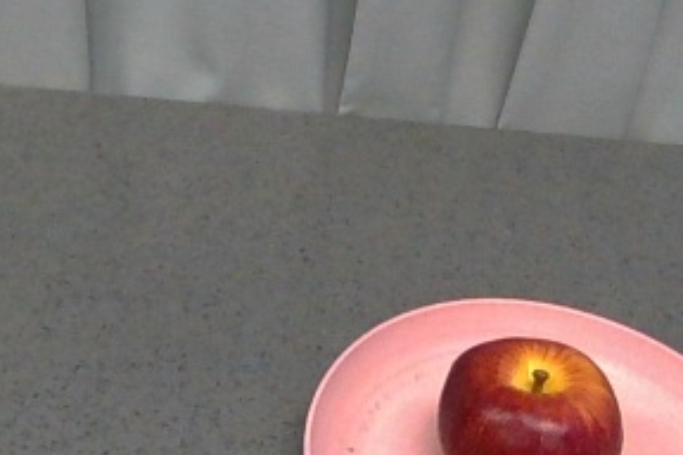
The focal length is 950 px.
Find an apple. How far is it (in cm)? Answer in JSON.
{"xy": [530, 413], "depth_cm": 38.6}
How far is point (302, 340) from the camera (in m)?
0.529
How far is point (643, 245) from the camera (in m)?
0.628
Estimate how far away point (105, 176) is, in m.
0.658
